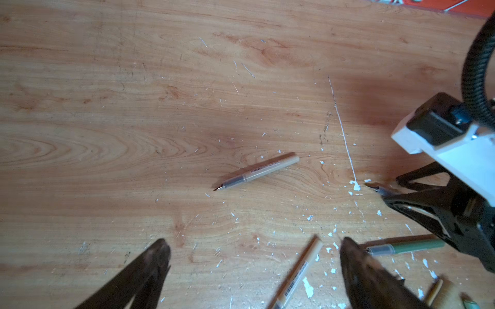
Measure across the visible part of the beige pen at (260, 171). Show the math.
Physical size: about 11.8 cm
Endpoints: (217, 188), (299, 157)
Apparent size = sqrt((299 - 217)^2 + (188 - 157)^2) = 88 px
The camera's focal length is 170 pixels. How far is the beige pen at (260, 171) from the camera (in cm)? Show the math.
Depth = focal length * physical size / apparent size = 170 * 11.8 / 88 = 22.8 cm
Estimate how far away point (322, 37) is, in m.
0.322
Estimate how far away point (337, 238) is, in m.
0.230
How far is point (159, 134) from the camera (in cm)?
24.0
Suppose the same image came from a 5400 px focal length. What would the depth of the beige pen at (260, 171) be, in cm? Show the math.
Depth = focal length * physical size / apparent size = 5400 * 11.8 / 88 = 724.1 cm
